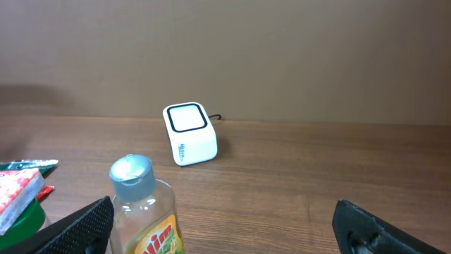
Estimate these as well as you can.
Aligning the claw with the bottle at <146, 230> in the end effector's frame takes 2.4 in to the left and 3.1 in down.
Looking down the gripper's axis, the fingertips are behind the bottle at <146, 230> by 2.3 in.
